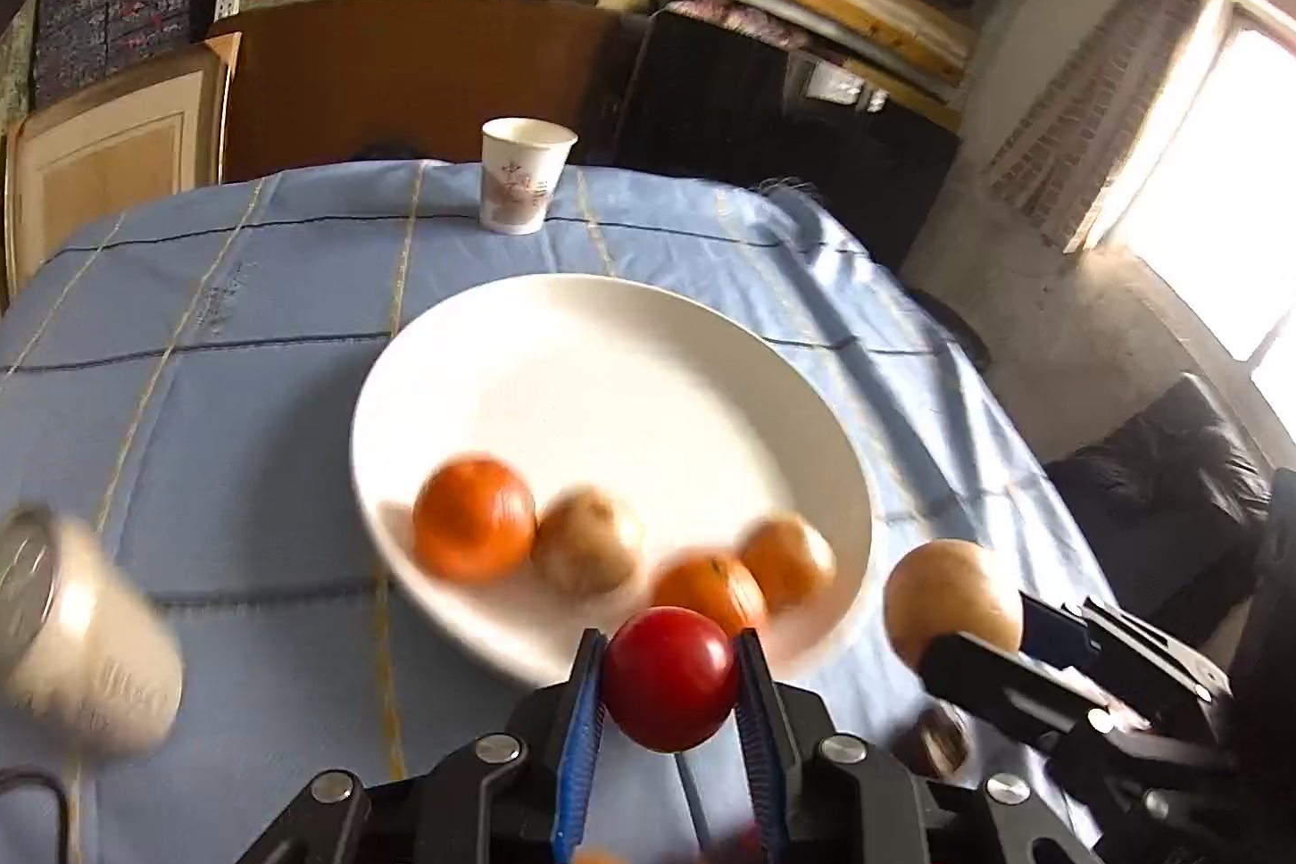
1. Which direction in the image, down or up, should the red tomato near (668, 670) be moved toward the white bowl near (628, 388)?
Up.
2. Is the red tomato near (668, 670) broader than 6.5 centimeters? (Y/N)
N.
3. Look at the white bowl near (628, 388). Is the red tomato near (668, 670) farther from the camera than that, or closer?
Closer.
